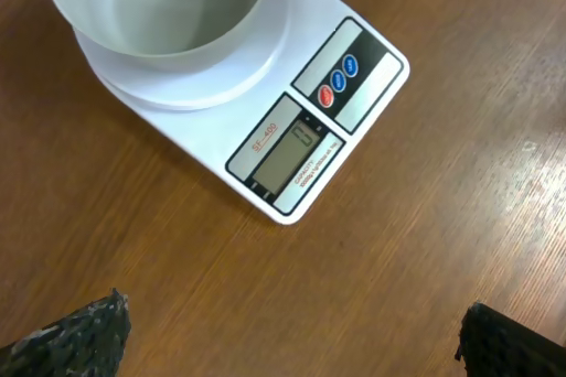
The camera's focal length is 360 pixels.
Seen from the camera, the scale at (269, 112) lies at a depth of 24.5 cm.
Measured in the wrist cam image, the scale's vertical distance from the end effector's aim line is 1.4 cm up.
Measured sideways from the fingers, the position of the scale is 2.1 cm left.
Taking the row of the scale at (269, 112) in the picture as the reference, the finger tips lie below it.
